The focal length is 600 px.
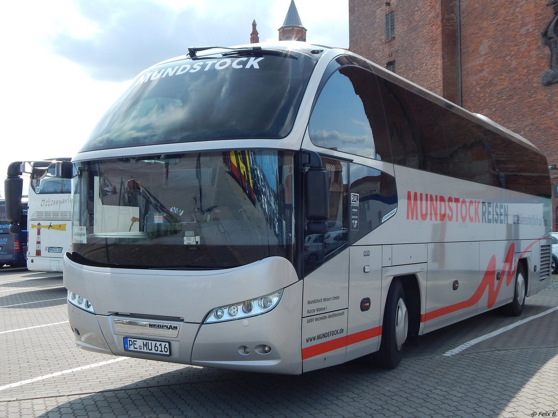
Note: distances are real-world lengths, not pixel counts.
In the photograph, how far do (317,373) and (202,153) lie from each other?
125 inches

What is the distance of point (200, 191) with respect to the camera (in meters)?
5.41

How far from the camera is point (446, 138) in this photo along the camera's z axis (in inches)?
357

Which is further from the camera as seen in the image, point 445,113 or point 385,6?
point 385,6

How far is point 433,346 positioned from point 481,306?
1868mm

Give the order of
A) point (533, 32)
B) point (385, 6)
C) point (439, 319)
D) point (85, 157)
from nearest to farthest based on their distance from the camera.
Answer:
point (85, 157) → point (439, 319) → point (533, 32) → point (385, 6)

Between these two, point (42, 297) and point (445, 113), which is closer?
point (445, 113)

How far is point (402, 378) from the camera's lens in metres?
6.89

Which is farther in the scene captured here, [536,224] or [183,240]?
[536,224]

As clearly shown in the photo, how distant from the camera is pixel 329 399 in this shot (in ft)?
19.6

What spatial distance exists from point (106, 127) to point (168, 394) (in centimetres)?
281

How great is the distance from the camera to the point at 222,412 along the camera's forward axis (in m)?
5.48

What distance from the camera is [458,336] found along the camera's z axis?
384 inches

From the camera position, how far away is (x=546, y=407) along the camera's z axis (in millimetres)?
5750

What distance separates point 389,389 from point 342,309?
1.09 m

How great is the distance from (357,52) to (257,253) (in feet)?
126

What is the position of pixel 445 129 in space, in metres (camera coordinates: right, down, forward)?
(2.51, -1.19, 9.10)

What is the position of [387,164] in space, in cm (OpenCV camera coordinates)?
(130, -53, 724)

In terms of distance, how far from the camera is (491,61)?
103ft

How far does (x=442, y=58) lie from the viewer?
1324 inches

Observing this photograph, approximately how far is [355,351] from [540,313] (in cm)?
807

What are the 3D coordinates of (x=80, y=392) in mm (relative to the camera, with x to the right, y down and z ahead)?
(-2034, 1887, 6199)

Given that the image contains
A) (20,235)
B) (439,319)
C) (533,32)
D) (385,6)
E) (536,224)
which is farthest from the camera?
(385,6)
